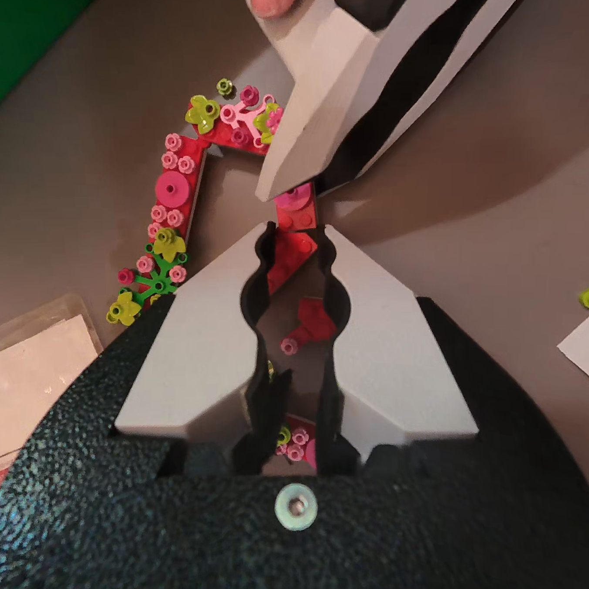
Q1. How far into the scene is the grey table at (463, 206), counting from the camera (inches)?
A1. I'd say 6.1 inches.

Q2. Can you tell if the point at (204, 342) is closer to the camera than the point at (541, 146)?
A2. Yep

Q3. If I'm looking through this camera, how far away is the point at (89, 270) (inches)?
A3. The camera is 7.1 inches from the point at (89, 270).

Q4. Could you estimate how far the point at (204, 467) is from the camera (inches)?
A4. The depth is 2.4 inches.

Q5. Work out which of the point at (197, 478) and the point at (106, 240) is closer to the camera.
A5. That's the point at (197, 478).

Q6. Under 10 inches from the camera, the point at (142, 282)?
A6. Yep

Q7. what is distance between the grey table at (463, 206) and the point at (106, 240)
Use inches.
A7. I'd say 6.8 inches.

